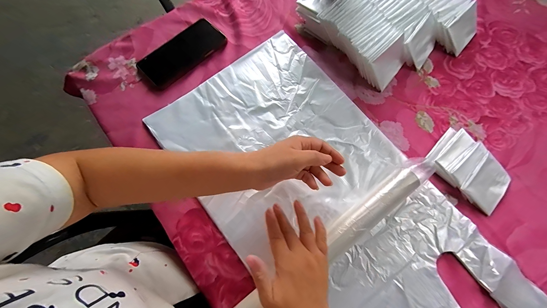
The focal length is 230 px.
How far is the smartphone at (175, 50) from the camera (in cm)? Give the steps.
Opposite edges: (145, 79), (218, 29)
Physical span parallel to the image plane ≈ 16.9 cm
Span in the image = sqrt((218 - 145)^2 + (79 - 29)^2) = 88 px
Distance from the camera = focal length * physical span / span in the image = 230 * 16.9 / 88 = 44.2 cm
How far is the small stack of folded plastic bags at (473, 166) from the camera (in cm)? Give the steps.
Opposite edges: (438, 140), (503, 196)
Physical span parallel to the image plane ≈ 14.0 cm
Span in the image = sqrt((503 - 438)^2 + (196 - 140)^2) = 86 px
Distance from the camera = focal length * physical span / span in the image = 230 * 14.0 / 86 = 37.4 cm
